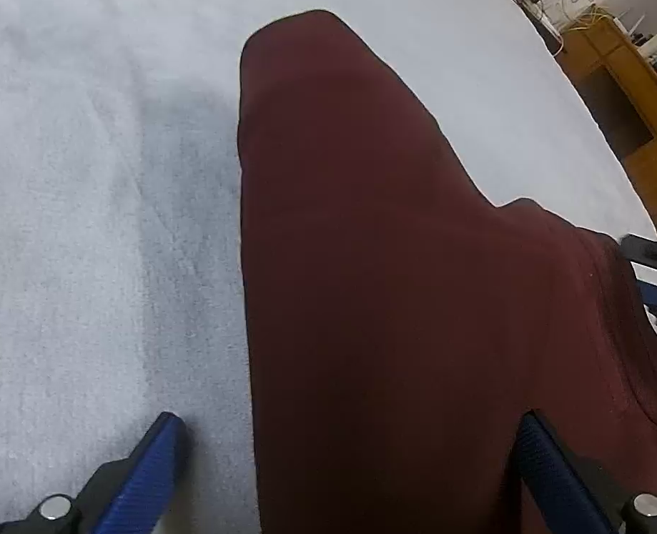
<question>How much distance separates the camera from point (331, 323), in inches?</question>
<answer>4.7 inches</answer>
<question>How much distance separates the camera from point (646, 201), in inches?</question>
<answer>61.8 inches</answer>
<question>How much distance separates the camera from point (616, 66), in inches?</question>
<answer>68.8 inches</answer>
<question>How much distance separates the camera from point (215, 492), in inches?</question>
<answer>5.1 inches</answer>
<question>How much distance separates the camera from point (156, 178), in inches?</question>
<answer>6.7 inches</answer>
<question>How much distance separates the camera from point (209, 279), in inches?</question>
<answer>6.5 inches</answer>
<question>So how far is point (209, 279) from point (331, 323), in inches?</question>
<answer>2.6 inches</answer>
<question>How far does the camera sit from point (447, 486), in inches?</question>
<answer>4.1 inches</answer>
